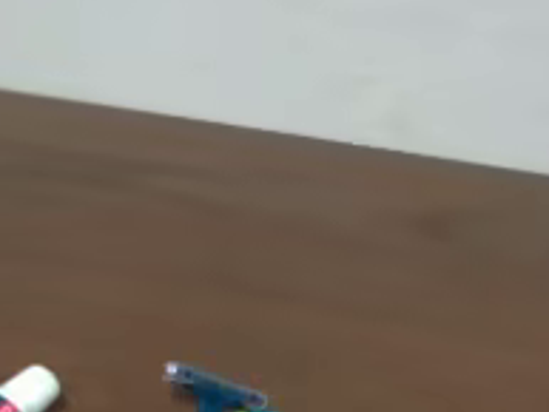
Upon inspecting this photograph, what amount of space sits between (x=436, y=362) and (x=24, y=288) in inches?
7.81

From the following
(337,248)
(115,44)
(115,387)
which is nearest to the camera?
(115,387)

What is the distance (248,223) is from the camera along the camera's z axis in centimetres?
52.2

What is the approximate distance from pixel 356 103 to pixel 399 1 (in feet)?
0.240

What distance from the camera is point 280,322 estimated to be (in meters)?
0.436

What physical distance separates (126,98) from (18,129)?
77mm

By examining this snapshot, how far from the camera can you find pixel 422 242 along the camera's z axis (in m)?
0.512

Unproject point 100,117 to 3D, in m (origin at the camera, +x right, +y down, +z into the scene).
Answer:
(-0.114, -0.057, 0.641)

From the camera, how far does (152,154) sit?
1.953ft

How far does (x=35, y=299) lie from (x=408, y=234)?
20.5cm

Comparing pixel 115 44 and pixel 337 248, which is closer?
pixel 337 248

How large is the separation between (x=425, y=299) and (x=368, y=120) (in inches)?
7.43

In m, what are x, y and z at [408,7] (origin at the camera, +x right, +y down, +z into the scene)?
(0.084, -0.121, 0.578)

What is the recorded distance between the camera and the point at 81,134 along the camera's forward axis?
0.615 meters

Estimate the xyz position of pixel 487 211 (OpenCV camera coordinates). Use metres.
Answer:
(0.130, 0.004, 0.553)

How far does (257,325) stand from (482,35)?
0.254 m

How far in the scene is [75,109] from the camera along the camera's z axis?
0.653 m

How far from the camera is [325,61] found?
0.607m

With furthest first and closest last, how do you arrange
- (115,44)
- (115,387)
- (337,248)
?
(115,44)
(337,248)
(115,387)

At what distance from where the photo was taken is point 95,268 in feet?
1.550

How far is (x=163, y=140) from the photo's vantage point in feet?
2.015
